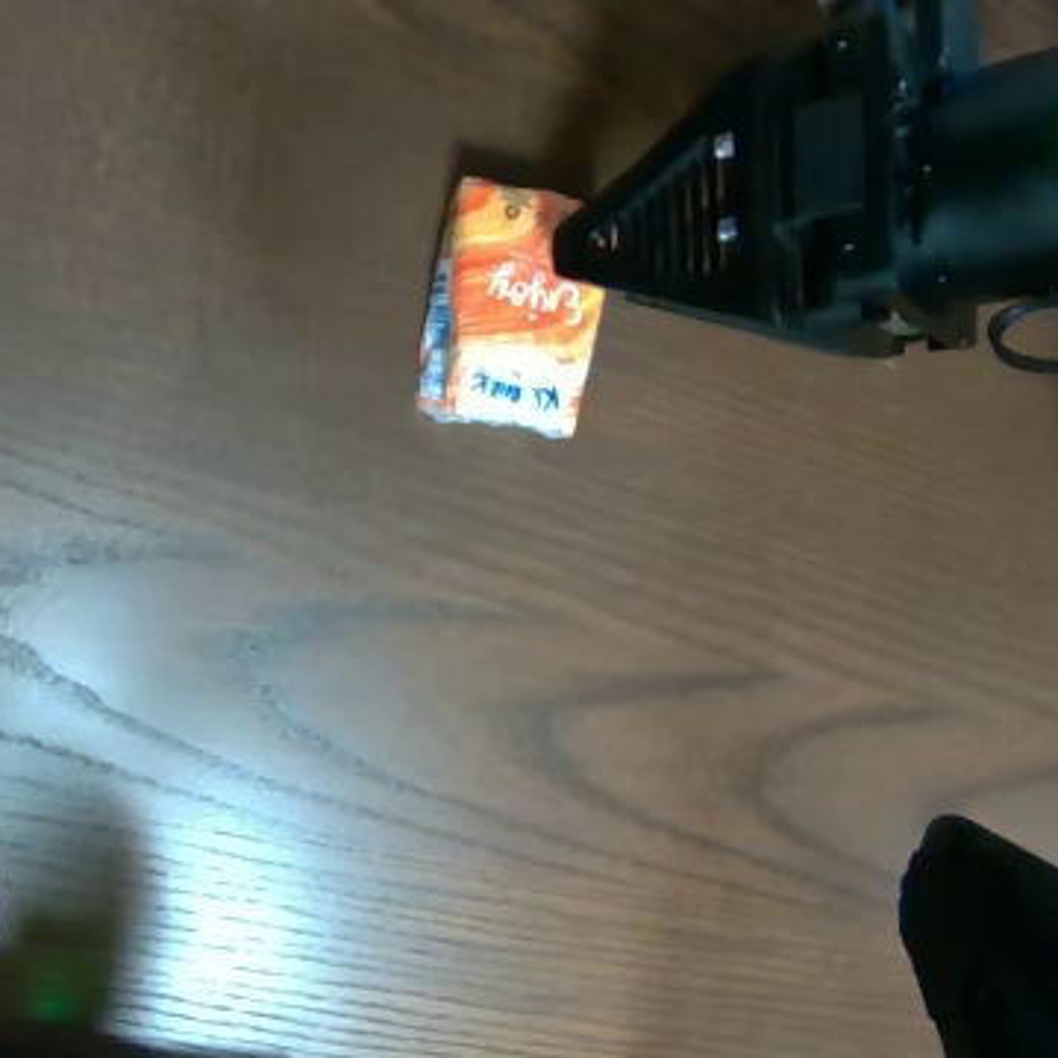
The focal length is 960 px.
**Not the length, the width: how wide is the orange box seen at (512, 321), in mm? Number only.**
53

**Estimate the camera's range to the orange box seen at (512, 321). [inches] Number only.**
12

